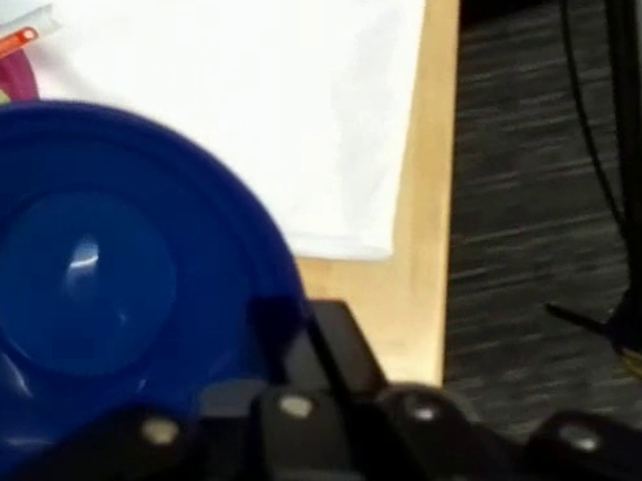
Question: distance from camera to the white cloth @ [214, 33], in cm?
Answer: I'd say 59.8 centimetres.

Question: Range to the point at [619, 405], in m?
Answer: The point at [619, 405] sits about 1.822 metres away.

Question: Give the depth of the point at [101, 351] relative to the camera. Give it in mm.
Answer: It's about 206 millimetres away.

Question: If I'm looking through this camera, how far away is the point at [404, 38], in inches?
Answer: Around 24.4 inches.

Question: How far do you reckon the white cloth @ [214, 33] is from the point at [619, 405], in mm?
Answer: I'd say 1423 millimetres.

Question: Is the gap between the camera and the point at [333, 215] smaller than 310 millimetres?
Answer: No

